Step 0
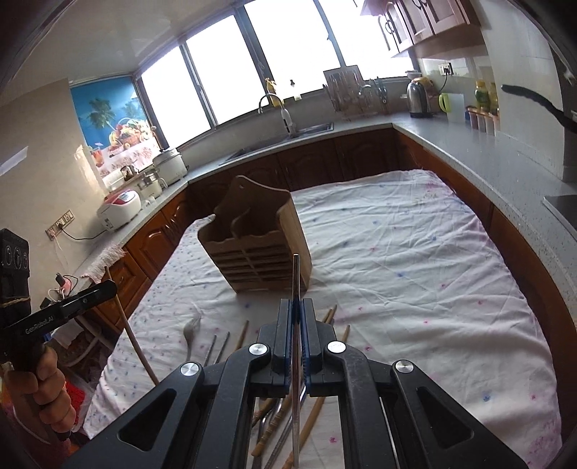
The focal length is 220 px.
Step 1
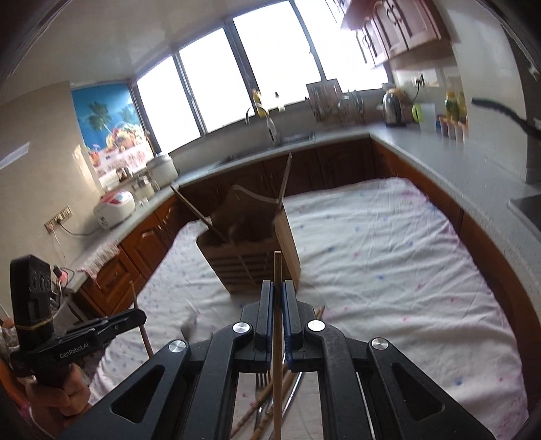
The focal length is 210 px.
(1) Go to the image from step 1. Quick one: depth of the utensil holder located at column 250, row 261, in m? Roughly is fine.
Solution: 0.34
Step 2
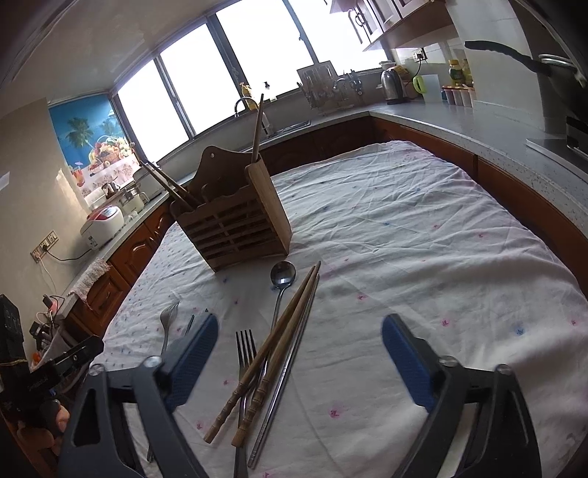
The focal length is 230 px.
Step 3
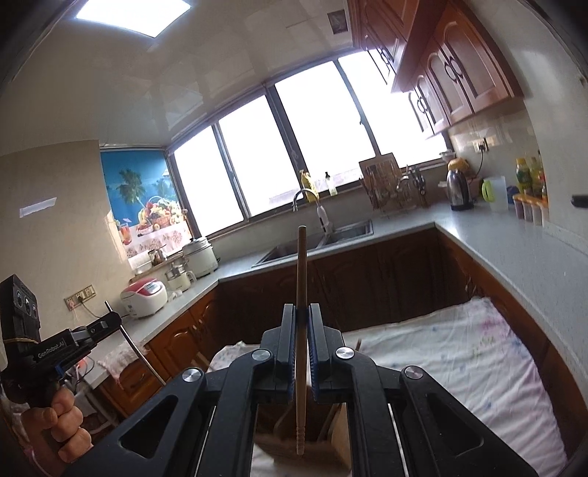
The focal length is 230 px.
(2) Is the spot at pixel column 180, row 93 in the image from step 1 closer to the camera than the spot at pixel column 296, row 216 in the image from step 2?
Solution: no
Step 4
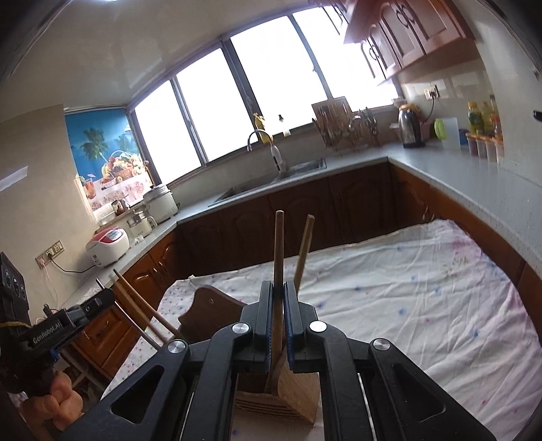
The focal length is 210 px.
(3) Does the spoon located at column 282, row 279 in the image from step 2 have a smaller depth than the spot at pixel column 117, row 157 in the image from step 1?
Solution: yes
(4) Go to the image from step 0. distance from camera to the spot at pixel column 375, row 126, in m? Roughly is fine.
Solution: 1.07
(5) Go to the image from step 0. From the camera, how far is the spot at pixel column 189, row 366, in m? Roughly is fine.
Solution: 0.06
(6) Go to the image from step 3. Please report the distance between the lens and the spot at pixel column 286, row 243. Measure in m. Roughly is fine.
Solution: 1.88
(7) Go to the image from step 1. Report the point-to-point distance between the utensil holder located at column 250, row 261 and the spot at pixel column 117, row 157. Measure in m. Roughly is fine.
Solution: 2.05
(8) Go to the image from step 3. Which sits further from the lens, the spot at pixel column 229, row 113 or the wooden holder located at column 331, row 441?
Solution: spot at pixel column 229, row 113
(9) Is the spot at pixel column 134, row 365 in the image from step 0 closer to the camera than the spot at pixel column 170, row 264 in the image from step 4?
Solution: yes
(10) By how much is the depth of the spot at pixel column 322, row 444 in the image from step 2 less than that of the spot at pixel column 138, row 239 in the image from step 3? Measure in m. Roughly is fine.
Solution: 1.47
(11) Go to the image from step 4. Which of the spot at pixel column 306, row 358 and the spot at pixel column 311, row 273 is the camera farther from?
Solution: spot at pixel column 311, row 273
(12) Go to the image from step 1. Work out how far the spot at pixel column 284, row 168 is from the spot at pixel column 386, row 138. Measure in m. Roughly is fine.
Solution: 0.68
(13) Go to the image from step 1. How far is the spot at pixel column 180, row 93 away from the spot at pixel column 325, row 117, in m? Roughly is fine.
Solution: 1.54
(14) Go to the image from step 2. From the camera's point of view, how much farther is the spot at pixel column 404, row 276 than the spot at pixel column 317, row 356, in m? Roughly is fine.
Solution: 0.03
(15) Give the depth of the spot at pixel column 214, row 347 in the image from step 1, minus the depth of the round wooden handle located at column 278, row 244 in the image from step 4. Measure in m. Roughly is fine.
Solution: -0.06
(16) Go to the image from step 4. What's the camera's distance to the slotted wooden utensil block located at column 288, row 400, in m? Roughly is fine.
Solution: 0.13
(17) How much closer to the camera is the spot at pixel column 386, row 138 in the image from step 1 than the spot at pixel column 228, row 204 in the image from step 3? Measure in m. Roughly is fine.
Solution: 1.27
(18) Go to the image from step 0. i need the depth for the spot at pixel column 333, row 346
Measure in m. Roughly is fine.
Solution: 0.08
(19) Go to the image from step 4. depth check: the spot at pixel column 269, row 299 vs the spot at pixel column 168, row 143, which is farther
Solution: spot at pixel column 168, row 143
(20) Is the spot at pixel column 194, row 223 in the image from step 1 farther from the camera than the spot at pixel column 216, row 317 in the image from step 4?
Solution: yes
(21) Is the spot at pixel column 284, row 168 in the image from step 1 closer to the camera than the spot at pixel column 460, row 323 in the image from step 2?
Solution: no
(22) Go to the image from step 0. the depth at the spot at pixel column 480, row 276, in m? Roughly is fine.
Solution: 0.24
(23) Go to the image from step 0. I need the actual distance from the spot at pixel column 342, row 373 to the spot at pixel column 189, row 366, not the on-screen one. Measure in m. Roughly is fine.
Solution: 0.05
